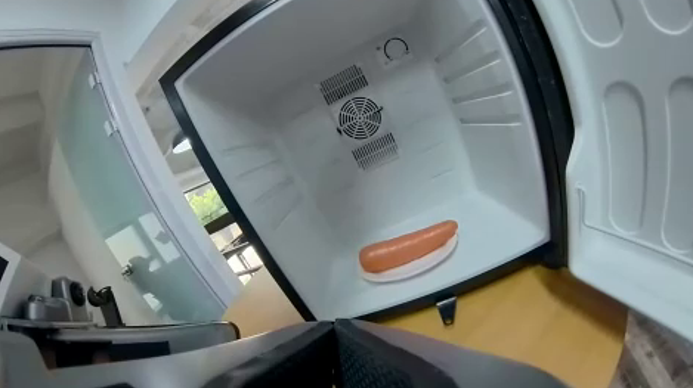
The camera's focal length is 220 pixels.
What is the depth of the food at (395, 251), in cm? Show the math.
True size: about 16.4 cm
Edge pixels: (361, 262), (456, 233)
Size in pixels = sqrt((456 - 361)^2 + (262 - 233)^2) = 99 px
Distance = focal length * true size / size in pixels = 220 * 16.4 / 99 = 36.4 cm
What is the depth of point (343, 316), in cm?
32.7
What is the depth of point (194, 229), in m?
1.126
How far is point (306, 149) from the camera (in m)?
0.449
